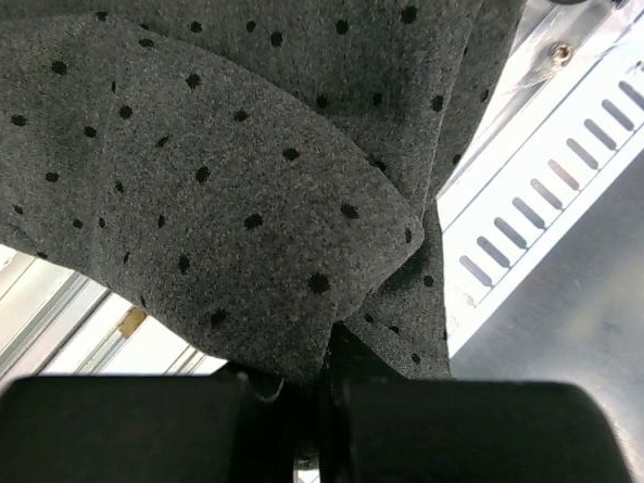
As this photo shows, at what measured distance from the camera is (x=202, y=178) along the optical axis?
113 mm

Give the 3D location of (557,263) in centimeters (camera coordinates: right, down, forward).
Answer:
(10.1, 0.9, 18.2)

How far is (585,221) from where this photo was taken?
182mm

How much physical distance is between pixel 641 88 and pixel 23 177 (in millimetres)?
248

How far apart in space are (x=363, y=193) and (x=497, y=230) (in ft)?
0.308

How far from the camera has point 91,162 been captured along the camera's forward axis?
0.140 metres

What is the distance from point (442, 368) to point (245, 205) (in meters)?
0.102

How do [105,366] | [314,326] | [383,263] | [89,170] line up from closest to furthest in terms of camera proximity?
[314,326] < [383,263] < [89,170] < [105,366]

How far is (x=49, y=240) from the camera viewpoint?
0.155 metres

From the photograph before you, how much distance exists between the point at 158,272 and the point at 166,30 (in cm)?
8.3

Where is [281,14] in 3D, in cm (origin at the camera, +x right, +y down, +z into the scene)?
(-1.3, -7.1, 13.3)

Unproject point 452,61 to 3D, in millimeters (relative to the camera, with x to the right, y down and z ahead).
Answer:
(39, -53, 126)

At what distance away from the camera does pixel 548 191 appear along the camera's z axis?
18.1cm

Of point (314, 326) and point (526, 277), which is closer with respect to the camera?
point (314, 326)

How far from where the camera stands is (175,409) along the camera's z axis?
0.040 m

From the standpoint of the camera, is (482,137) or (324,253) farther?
(482,137)

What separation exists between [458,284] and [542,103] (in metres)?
0.085

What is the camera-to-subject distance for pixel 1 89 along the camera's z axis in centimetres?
13.9

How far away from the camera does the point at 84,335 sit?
6.95 inches

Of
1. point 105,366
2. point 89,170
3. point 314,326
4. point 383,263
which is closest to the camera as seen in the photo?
point 314,326

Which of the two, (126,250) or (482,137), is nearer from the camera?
(126,250)

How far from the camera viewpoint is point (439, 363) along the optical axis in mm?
158

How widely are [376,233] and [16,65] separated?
0.130 m
